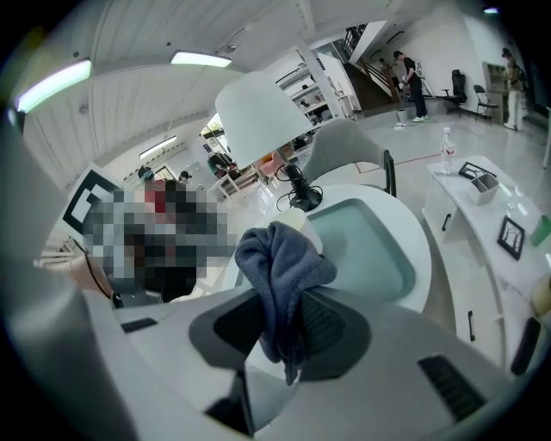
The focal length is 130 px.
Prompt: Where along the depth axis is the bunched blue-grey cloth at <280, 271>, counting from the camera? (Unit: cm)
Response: About 9.5 cm.

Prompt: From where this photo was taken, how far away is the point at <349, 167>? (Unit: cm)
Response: About 170.8 cm.

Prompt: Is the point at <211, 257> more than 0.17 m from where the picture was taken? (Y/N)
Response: N.

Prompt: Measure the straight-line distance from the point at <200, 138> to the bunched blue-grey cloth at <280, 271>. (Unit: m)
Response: About 5.780 m.

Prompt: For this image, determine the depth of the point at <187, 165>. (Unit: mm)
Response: About 3908 mm.

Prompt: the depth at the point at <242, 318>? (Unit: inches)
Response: About 2.7 in.

